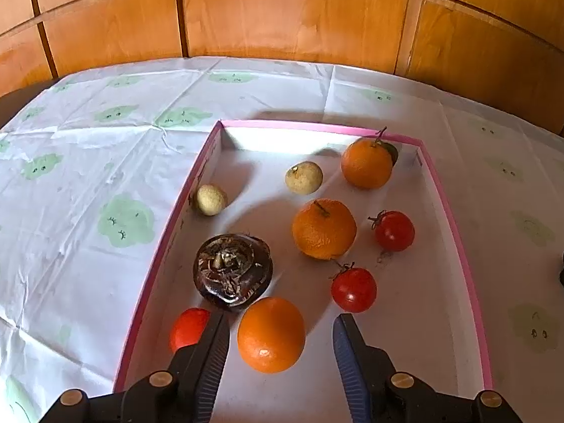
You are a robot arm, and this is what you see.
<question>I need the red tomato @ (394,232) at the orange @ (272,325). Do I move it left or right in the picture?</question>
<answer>left</answer>
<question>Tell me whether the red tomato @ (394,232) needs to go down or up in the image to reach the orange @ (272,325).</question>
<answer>down</answer>
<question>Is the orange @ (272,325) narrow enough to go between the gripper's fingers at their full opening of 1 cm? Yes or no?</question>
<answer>no</answer>
